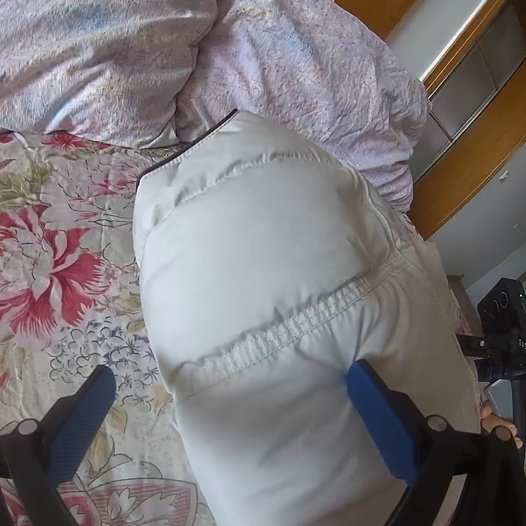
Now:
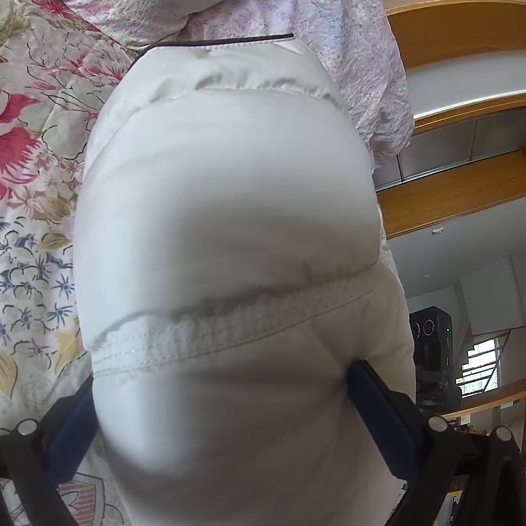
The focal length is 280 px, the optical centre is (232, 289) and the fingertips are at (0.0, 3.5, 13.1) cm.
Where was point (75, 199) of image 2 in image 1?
[140, 296]
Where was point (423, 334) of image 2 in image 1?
[501, 307]
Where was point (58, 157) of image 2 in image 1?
[120, 267]
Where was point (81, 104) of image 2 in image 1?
[123, 219]
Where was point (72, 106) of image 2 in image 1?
[116, 223]
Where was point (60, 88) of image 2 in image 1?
[101, 211]
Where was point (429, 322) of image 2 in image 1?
[502, 294]
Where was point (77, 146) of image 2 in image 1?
[132, 253]
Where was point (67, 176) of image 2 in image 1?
[132, 277]
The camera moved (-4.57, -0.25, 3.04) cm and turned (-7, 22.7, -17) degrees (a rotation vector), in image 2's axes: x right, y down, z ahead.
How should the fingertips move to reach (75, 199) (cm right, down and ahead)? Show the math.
Same point in image 1: (140, 296)
Lens distortion: too large to triangulate
Depth by eye ≈ 11.8 cm
Right of the camera ≈ -7.8 cm
Down from the camera ≈ -4.5 cm
From the fingertips = (right, down, depth) - fingertips = (-7.8, -4.5, 11.8) - (0.0, 3.5, 13.1) = (-7.8, -8.0, -1.3) cm
Between the fingers? no
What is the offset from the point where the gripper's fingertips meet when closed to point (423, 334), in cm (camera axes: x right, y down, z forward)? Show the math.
Same point in image 1: (501, 307)
Lens distortion: too large to triangulate
Depth by eye ≈ 25.0 cm
Right of the camera ≈ 20.7 cm
Down from the camera ≈ 4.8 cm
From the fingertips = (right, down, depth) - fingertips = (20.7, 4.8, 25.0) - (0.0, 3.5, 13.1) = (20.7, 1.3, 11.9) cm
Between the fingers? no
